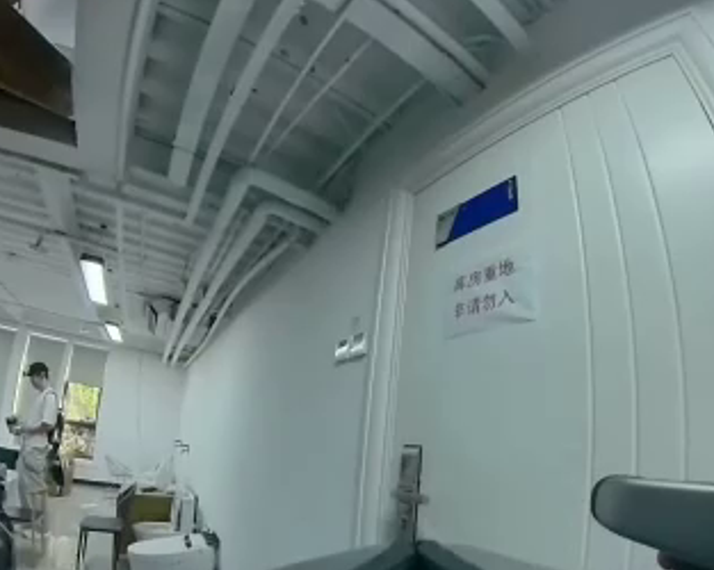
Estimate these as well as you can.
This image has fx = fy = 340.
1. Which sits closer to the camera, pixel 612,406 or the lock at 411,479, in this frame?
Pixel 612,406 is nearer.
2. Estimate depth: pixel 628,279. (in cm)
Around 51.8 cm.
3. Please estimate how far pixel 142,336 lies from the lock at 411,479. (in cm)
It comes to 470.9 cm.
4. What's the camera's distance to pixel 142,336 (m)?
Close to 4.360 m.
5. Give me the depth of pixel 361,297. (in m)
Somewhere near 1.298 m.
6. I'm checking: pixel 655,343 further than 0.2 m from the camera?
yes
